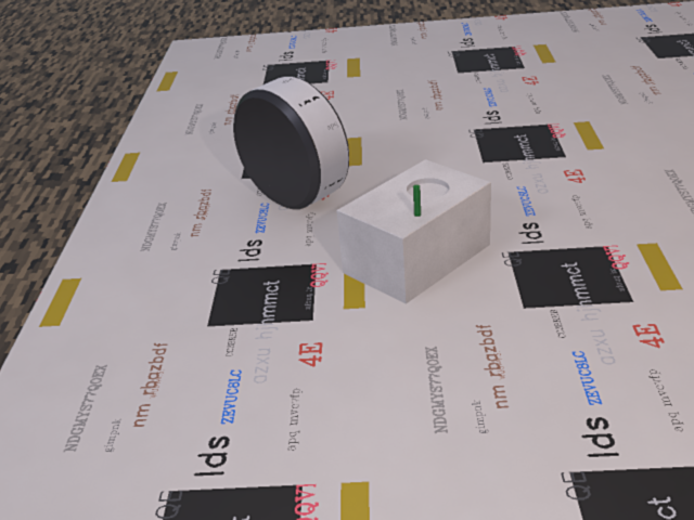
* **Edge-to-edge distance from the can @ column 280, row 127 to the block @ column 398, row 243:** 1.9 inches
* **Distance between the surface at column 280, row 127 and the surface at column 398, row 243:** 5.1 inches
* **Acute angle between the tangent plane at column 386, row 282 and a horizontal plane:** 90°
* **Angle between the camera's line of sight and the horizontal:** 33°
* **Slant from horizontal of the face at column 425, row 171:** 0°
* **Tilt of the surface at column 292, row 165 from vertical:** 0°
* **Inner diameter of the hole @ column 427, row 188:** 1.0 inches
